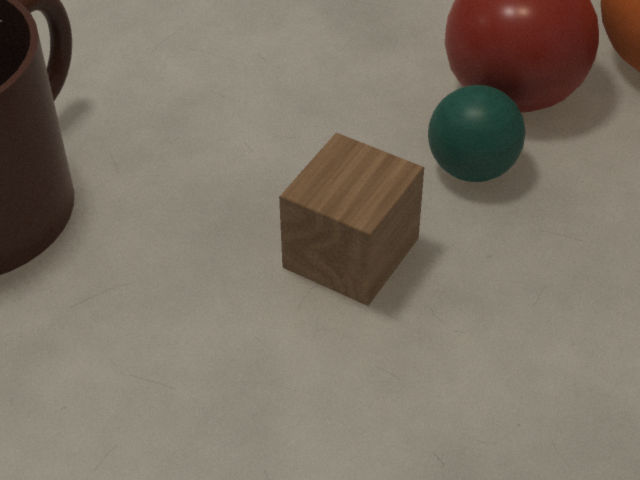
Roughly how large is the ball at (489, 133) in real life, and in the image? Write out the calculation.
Actual size ~ 4.2 cm
Edges: (428, 133), (525, 133)
Size in pixels = 525 - 428 = 97 px
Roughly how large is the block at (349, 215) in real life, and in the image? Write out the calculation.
Actual size ~ 6.0 cm
Edges: (319, 283), (379, 149)
Size in pixels = sqrt((379 - 319)**2 + (283 - 149)**2) = 147 px
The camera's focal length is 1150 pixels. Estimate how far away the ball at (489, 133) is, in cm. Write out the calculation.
Depth = focal length * actual size / size in pixels = 1150 * 4.2 / 97 = 49.8 cm
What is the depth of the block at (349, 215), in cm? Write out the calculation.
Depth = focal length * actual size / size in pixels = 1150 * 6.0 / 147 = 46.9 cm
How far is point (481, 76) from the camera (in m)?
0.522
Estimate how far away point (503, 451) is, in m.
0.425
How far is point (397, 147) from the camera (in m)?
0.538
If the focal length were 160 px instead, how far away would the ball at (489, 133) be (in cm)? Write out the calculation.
Depth = focal length * actual size / size in pixels = 160 * 4.2 / 97 = 6.9 cm
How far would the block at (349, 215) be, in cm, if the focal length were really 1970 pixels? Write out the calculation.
Depth = focal length * actual size / size in pixels = 1970 * 6.0 / 147 = 80.4 cm
